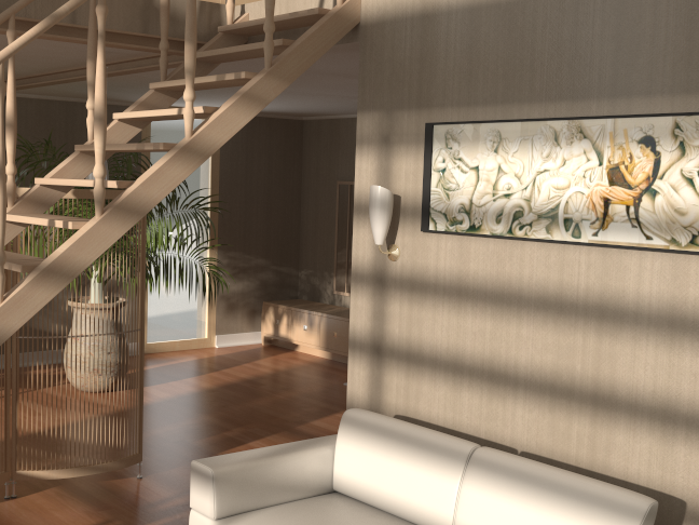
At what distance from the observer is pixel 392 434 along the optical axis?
3938 mm

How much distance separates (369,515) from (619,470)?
0.97 m

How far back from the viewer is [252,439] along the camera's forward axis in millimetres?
6340

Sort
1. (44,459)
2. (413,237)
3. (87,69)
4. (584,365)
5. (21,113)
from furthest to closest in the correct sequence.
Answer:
(21,113) > (44,459) > (87,69) > (413,237) > (584,365)

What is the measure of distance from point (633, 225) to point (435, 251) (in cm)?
100

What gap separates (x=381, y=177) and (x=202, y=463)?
162cm

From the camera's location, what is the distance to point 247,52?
15.5 ft

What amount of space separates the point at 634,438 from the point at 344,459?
119 centimetres

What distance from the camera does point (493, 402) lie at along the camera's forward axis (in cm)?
411

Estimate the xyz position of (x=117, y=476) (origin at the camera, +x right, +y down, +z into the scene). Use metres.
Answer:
(-1.33, 1.23, 5.40)

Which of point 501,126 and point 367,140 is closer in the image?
point 501,126

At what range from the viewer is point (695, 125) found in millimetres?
3394

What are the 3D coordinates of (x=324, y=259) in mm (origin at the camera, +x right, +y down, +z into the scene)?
(-270, -28, 10074)

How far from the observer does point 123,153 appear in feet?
26.4

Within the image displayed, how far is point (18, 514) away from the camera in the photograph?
4.72 m

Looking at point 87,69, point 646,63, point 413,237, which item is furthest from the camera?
point 87,69

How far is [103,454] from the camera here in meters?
5.83

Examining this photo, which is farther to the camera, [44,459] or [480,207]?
[44,459]

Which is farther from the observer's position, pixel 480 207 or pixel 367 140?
pixel 367 140

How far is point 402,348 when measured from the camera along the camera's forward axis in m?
4.50

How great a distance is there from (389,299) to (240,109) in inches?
44.8

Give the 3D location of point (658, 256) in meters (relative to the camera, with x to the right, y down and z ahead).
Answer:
(1.11, -0.02, 3.53)

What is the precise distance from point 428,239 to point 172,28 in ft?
6.38
